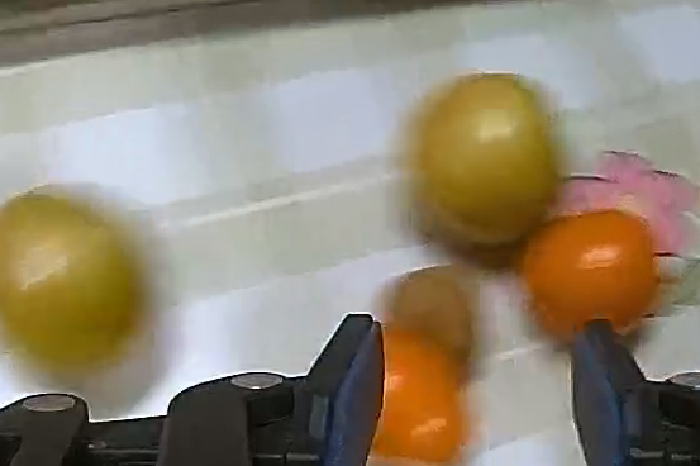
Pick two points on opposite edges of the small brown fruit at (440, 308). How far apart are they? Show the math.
Actual size ≈ 2.4 cm
Edge pixels: (396, 281), (479, 332)
Size in the image = √((479 - 396)² + (332 - 281)²) = 97 px
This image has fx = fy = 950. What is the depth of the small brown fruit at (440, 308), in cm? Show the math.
Depth = focal length × actual size / size in the image = 950 × 2.4 / 97 = 23.5 cm
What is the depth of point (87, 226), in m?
0.195
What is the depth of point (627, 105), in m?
0.314
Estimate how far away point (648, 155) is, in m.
0.303
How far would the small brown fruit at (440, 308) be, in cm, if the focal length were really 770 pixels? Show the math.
Depth = focal length × actual size / size in the image = 770 × 2.4 / 97 = 19.1 cm
